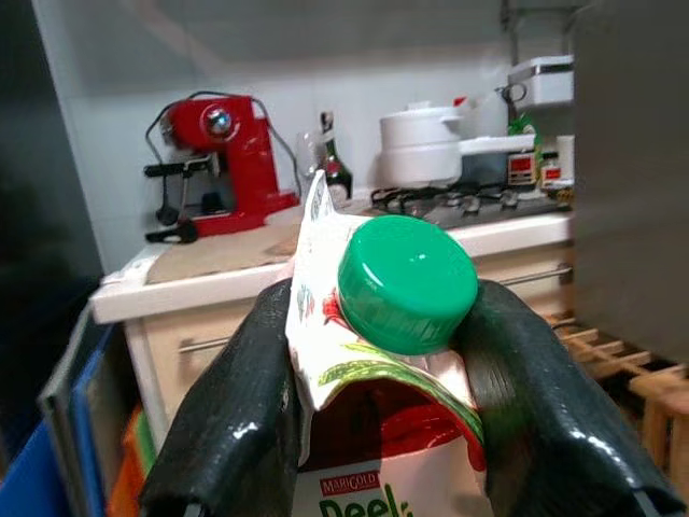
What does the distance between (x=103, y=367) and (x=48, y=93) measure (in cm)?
67.9

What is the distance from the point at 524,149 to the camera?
1000 mm

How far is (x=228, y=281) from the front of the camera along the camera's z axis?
61.5cm

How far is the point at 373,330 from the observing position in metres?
0.078

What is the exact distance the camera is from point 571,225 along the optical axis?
0.746 m

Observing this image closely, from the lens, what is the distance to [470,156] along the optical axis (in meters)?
1.102

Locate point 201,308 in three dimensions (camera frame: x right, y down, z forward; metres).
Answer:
(-0.207, 0.070, 0.615)

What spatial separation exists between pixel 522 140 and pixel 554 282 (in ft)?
1.272

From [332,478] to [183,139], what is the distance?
3.016ft

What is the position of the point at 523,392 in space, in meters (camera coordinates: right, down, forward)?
(0.025, 0.019, 0.063)

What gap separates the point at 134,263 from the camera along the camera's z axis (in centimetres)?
75.7

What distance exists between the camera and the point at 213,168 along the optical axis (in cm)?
97.4

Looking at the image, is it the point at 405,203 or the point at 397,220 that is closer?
the point at 397,220

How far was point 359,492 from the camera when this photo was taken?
0.289 ft

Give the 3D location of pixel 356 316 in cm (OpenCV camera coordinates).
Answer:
(0.2, 1.0, 7.9)

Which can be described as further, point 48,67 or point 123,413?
point 48,67

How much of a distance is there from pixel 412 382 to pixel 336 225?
4.3cm

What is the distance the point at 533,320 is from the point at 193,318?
601 mm

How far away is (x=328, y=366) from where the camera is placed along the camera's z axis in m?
0.072

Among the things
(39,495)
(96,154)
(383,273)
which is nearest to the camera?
(383,273)

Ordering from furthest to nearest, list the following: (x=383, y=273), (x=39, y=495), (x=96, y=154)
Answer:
(x=96, y=154) > (x=39, y=495) > (x=383, y=273)

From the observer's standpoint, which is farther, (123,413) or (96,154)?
(96,154)

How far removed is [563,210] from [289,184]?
654mm
